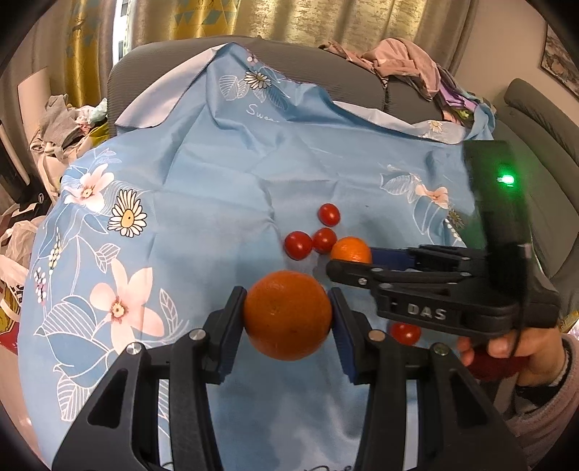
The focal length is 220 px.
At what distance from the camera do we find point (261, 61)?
0.357 m

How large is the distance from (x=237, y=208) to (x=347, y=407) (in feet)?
0.699

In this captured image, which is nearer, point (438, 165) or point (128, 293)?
point (128, 293)

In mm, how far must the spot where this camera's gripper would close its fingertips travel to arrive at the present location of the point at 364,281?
53

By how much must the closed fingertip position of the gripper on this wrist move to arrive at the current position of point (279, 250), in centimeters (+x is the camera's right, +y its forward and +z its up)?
(-1.0, 6.6, 2.2)

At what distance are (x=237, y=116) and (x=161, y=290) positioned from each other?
1.239 feet

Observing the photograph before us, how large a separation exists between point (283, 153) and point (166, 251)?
208 millimetres

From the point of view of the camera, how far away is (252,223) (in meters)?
0.213

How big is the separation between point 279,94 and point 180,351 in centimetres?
49.8

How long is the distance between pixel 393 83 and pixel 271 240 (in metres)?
0.673

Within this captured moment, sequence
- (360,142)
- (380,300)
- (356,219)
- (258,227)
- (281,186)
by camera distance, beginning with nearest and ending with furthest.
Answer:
(380,300), (258,227), (281,186), (356,219), (360,142)

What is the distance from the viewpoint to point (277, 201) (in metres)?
0.273

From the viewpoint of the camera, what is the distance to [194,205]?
222mm

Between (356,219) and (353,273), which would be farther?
(356,219)

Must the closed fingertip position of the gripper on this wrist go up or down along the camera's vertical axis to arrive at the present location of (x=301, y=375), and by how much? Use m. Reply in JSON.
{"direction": "down", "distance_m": 0.076}

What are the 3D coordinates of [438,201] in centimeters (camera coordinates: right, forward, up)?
(26.5, 32.8, 6.3)

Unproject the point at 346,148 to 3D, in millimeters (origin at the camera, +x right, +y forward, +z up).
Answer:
(118, 427, 185)

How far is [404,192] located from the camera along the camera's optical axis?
34.1 centimetres

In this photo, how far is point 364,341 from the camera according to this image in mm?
73

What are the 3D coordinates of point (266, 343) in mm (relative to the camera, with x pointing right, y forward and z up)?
(-11, 90, -47)

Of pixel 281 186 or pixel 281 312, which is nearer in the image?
pixel 281 312

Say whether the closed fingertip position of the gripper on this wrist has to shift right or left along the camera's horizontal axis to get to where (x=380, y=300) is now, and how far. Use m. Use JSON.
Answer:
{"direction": "right", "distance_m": 0.048}

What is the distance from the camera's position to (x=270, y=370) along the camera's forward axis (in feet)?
0.498

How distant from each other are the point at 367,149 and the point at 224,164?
1.049ft

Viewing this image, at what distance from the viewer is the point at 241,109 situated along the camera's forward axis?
1.362 feet

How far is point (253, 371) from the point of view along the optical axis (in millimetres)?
149

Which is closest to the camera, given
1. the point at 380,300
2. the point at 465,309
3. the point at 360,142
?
the point at 465,309
